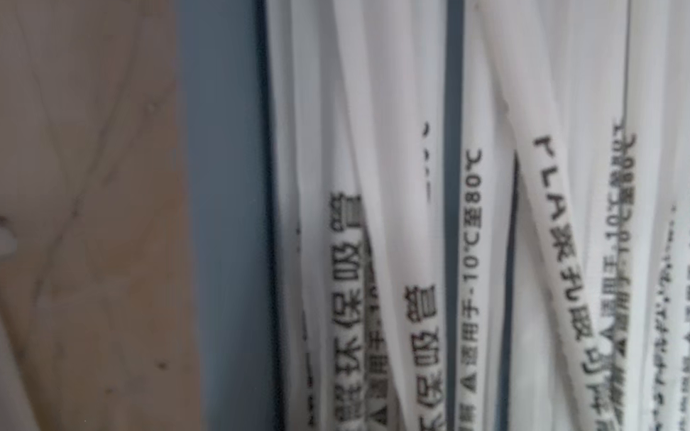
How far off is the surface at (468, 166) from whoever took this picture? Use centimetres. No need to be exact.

Roughly 9 centimetres.

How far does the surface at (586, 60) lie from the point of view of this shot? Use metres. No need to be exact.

Its depth is about 0.09 metres.

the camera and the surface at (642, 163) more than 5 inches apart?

no

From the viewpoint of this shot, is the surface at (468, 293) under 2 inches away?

no

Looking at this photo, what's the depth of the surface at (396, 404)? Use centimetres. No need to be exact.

Its depth is about 9 centimetres.

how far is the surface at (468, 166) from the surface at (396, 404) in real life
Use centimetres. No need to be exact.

Roughly 4 centimetres in a straight line.

